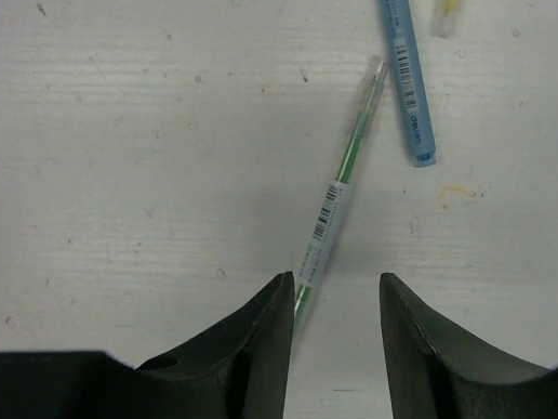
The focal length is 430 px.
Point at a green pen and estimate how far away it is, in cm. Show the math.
Pixel: (336, 199)
Edge pixels: (294, 328), (383, 60)
Apparent size = √((383 - 294)² + (328 - 60)²) = 282 px
True size ≈ 12.6 cm
Distance = focal length × true size / apparent size = 430 × 12.6 / 282 = 19.2 cm
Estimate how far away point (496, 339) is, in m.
0.20
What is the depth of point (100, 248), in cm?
18.8
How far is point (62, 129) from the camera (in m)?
0.18
